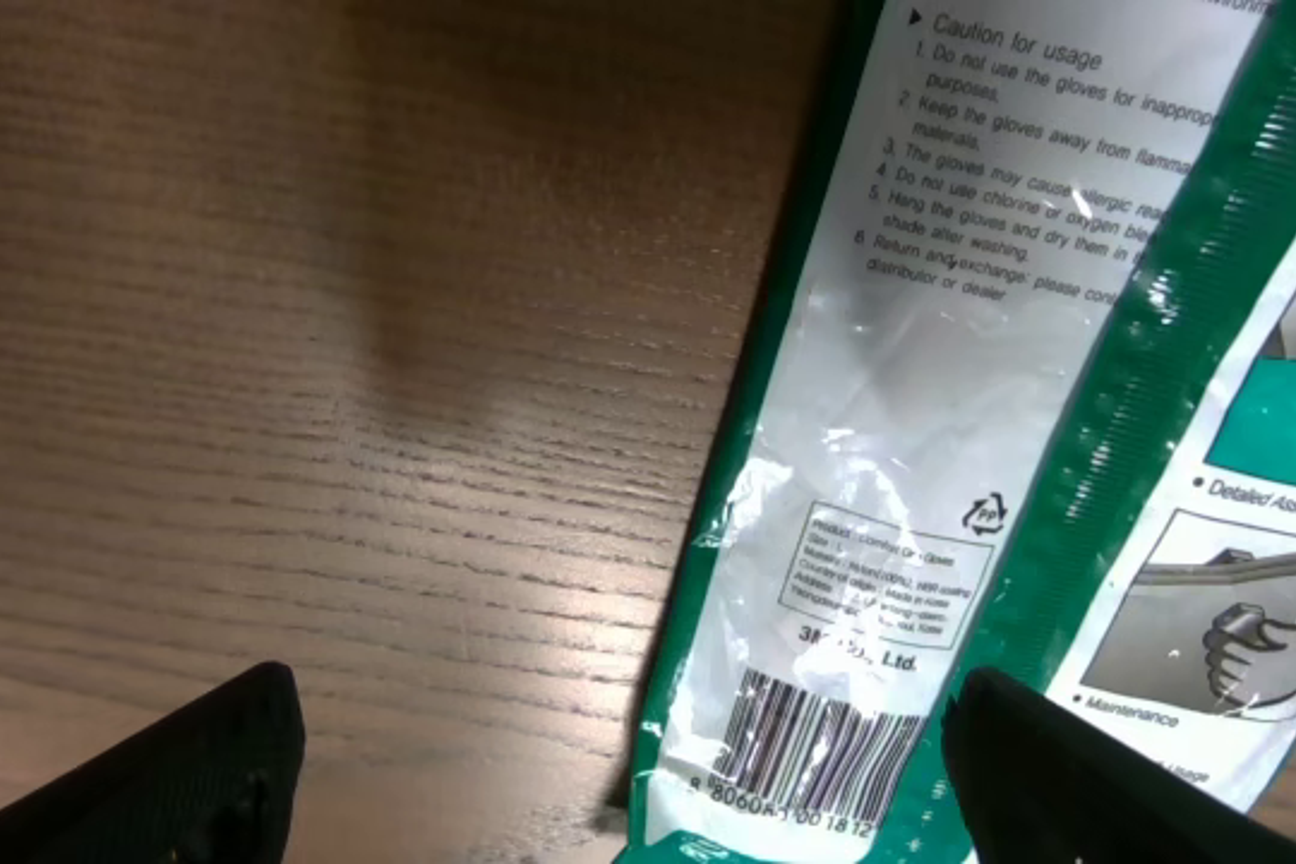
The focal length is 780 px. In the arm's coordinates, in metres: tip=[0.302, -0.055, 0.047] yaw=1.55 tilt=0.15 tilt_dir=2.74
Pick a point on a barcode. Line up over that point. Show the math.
Barcode: pixel (814, 757)
Going straight down, the gripper lands at: (598, 514)
Error right in the picture ~ 0.044 m
Error up in the picture ~ -0.050 m
Picture right, in the arm's axes = (cos(yaw), sin(yaw)) = (cos(1.55), sin(1.55)) = (0.021, 1.000)
Picture up, in the arm's axes = (-sin(yaw), cos(yaw)) = (-1.000, 0.021)
Move = error right * picture right + error up * picture up = 0.044 * (0.021, 1.000) + (-0.050) * (-1.000, 0.021) = (0.051, 0.043) m
Target = tip + move = (0.302, -0.055) + (0.051, 0.043) = (0.353, -0.012) m
Length of the move = sqrt(0.051**2 + 0.043**2) = 0.067 m
Lined up before the move (within 0.02 m)? 0.067 >= 0.02, so no
